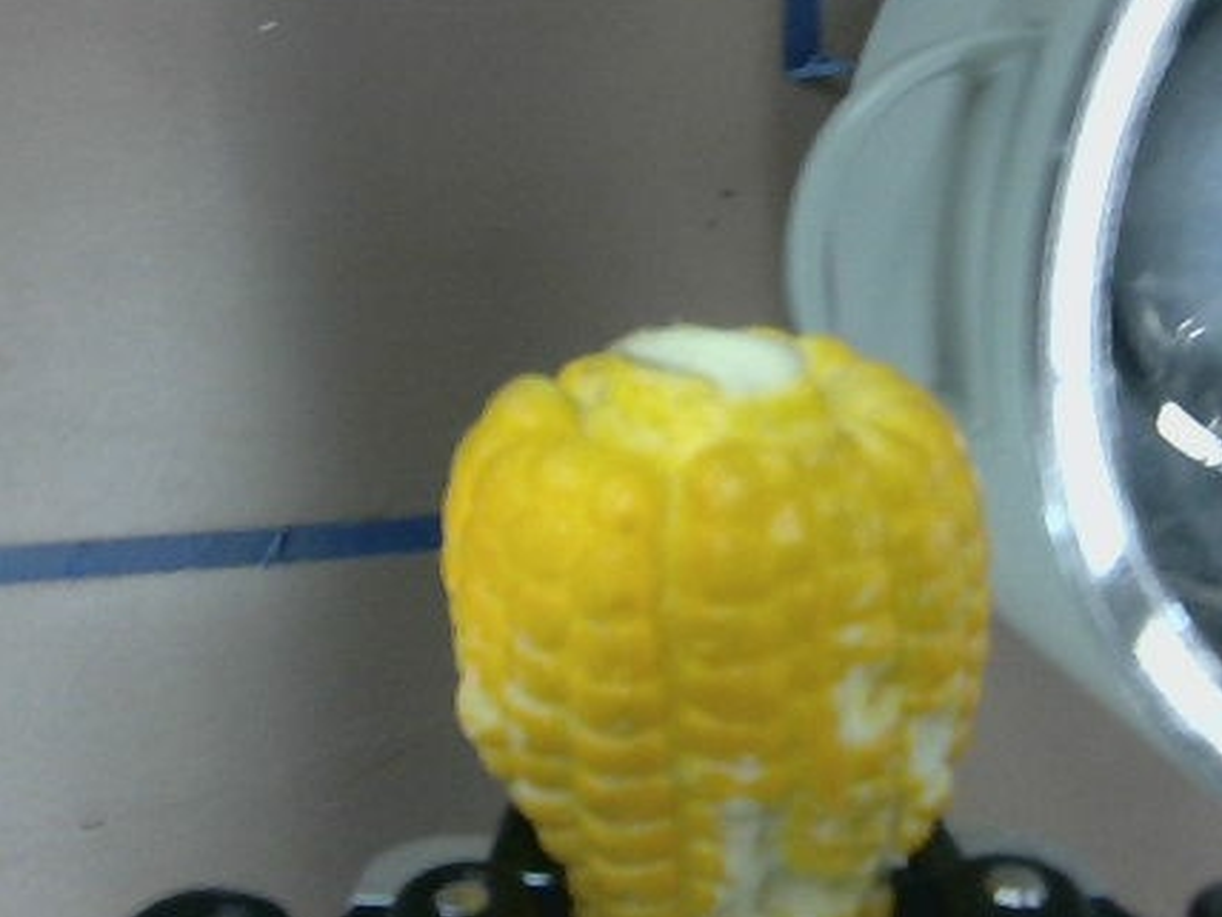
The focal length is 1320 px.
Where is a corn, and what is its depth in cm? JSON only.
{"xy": [718, 555], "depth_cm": 10.9}
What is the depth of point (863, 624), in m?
0.113
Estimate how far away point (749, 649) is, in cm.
11.0
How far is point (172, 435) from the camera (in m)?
0.346
